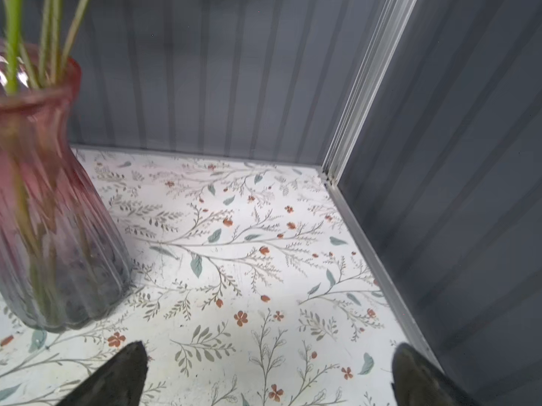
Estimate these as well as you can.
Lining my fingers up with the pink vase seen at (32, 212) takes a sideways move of 160 millimeters to the left.
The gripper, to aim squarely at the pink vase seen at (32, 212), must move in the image up.
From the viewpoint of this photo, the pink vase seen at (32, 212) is 172 millimeters away.
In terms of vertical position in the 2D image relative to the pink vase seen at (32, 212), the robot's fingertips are further down.
